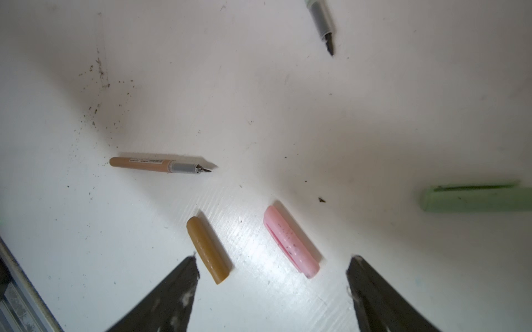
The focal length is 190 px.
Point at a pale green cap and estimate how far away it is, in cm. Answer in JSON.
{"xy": [475, 198], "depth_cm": 11.9}
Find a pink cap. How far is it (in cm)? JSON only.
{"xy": [290, 243], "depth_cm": 14.5}
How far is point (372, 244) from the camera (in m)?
0.140
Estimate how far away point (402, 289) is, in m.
0.134
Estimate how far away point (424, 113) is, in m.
0.135
